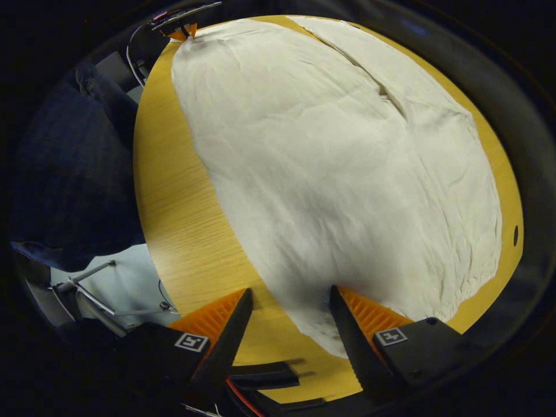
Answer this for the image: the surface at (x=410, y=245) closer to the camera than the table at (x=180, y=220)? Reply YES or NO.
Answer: YES.
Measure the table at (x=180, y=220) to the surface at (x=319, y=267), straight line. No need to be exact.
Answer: 15 centimetres.
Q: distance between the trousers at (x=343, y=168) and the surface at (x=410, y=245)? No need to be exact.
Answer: 11 centimetres.
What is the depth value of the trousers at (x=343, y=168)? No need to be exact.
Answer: 16 centimetres.
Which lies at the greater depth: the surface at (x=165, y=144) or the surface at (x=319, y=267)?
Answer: The surface at (x=165, y=144).
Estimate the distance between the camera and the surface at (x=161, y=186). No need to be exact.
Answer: 18 centimetres.
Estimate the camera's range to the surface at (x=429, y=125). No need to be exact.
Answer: 16 centimetres.
